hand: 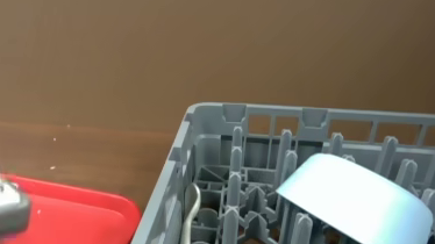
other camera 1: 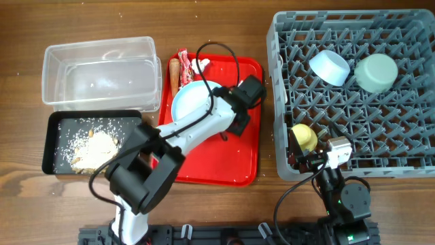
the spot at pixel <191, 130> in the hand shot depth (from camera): 42.2 centimetres.
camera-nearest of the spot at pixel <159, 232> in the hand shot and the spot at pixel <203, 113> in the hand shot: The spot at pixel <159, 232> in the hand shot.
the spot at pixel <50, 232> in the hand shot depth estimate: 37.6 centimetres.
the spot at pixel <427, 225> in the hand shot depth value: 29.1 centimetres.
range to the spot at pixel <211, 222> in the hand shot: 38.3 centimetres.
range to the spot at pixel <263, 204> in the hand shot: 40.9 centimetres.
